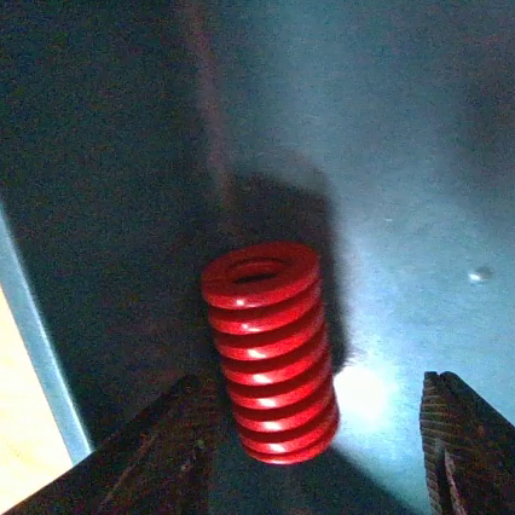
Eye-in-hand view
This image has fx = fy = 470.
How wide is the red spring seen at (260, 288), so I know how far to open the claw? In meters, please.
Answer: Something like 0.03 meters.
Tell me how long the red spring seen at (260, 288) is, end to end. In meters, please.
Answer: around 0.06 meters
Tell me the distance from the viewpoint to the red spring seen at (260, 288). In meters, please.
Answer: 0.11 meters.
